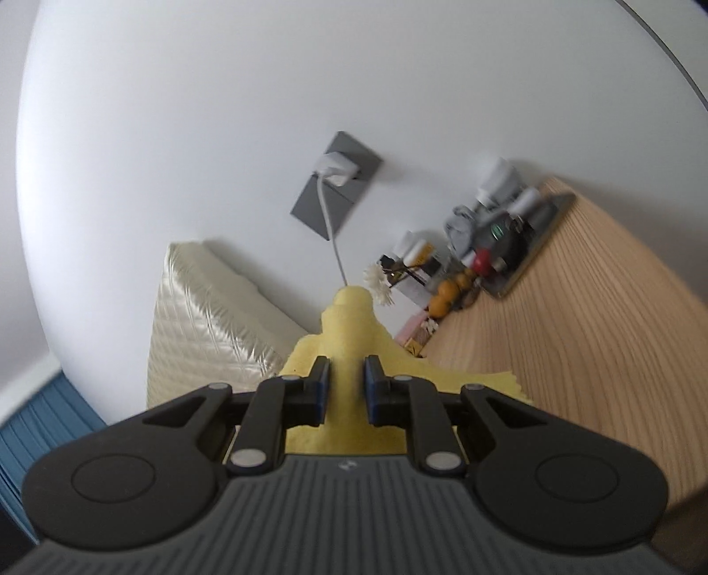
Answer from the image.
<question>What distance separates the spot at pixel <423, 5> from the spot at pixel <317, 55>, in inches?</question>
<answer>6.7</answer>
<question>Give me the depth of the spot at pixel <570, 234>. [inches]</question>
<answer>9.0</answer>
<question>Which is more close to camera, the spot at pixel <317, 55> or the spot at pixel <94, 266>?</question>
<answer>spot at pixel <317, 55></answer>
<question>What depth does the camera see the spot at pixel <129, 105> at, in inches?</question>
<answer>21.7</answer>
